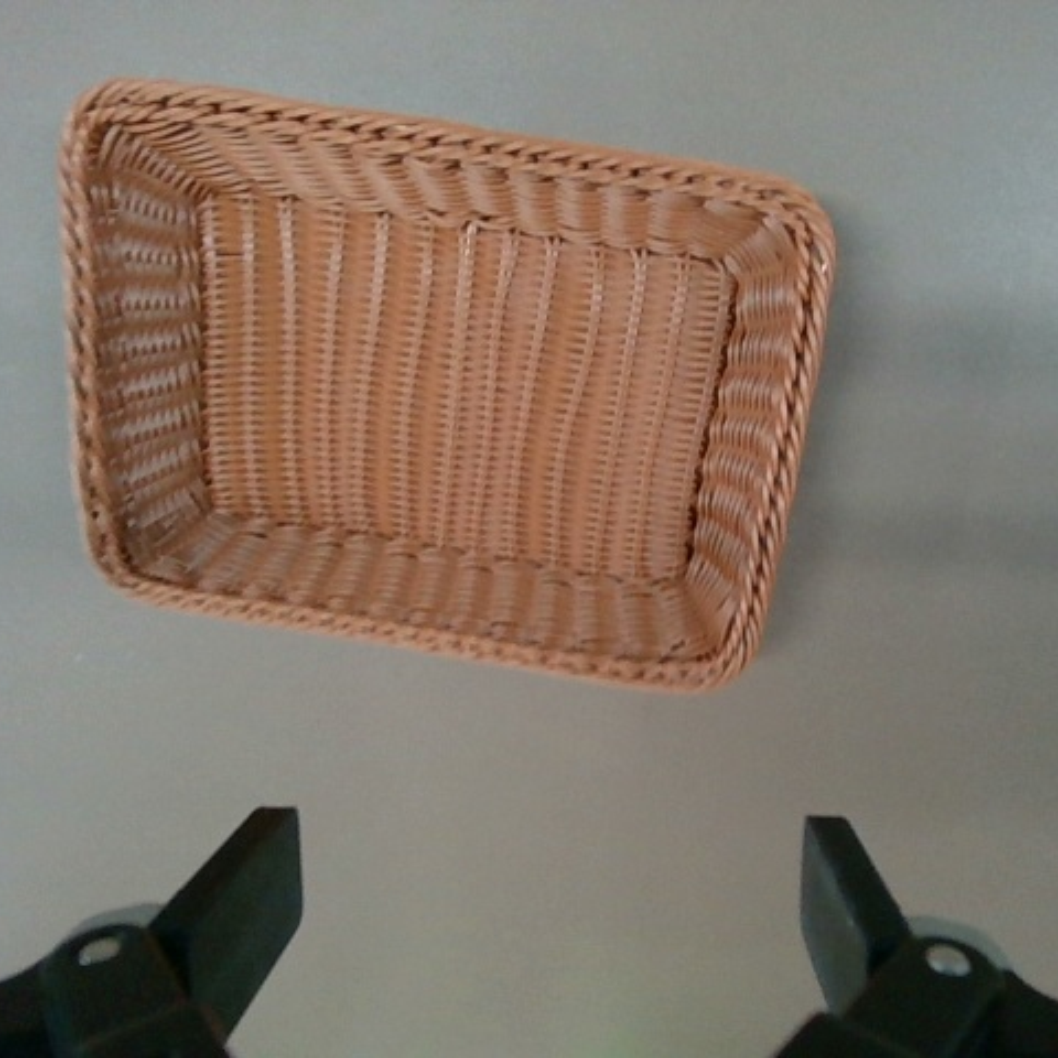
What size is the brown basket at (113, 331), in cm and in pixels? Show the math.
Actual size ≈ 34.4 cm
Edges: (70, 330), (804, 446)
Size in pixels = √((804 - 70)² + (446 - 330)²) = 743 px
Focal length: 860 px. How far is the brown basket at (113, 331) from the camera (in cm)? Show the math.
Depth = focal length × actual size / size in pixels = 860 × 34.4 / 743 = 39.8 cm
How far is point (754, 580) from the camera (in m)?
0.411
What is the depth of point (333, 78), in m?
0.414
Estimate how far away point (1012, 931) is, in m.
0.539
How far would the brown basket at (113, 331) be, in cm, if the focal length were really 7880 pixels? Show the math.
Depth = focal length × actual size / size in pixels = 7880 × 34.4 / 743 = 364.8 cm
